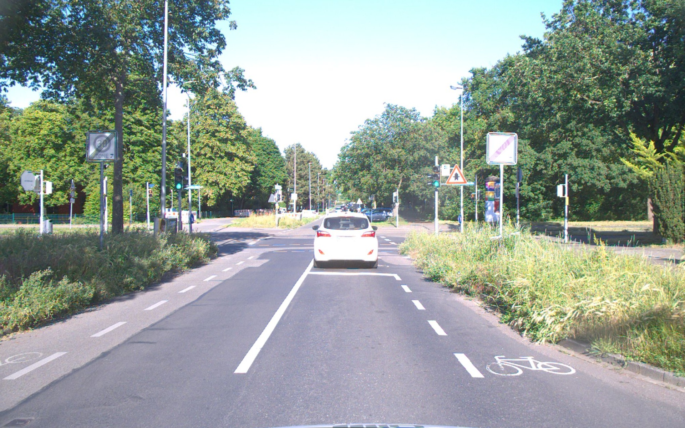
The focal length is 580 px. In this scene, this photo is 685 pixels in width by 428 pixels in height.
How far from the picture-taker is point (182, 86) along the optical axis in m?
19.4

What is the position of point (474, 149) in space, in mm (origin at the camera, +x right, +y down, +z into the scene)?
(15232, -6960, 69551)

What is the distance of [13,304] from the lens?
26.0 ft

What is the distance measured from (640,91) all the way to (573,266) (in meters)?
18.4

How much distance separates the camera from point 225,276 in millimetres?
14219

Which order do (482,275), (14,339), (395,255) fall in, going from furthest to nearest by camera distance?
(395,255) → (482,275) → (14,339)

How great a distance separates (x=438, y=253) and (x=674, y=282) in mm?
7599

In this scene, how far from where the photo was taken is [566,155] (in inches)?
2376

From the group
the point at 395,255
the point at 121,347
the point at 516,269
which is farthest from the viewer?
the point at 395,255

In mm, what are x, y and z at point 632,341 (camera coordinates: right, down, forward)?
(2994, 1311, 6071)

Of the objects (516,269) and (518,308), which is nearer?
(518,308)

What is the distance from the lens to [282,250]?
22516mm

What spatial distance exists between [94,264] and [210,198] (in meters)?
68.3

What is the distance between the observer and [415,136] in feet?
181

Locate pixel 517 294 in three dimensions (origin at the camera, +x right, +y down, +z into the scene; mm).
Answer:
(2543, 1203, 8643)

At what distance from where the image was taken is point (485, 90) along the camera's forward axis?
62.0m

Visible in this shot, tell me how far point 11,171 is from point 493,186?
47254 mm

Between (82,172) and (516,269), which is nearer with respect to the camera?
(516,269)

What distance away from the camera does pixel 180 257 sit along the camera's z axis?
14.7 meters

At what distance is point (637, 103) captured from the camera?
92.8 feet

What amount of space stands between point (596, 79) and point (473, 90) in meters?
35.0

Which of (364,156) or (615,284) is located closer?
(615,284)

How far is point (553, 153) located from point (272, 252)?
1557 inches
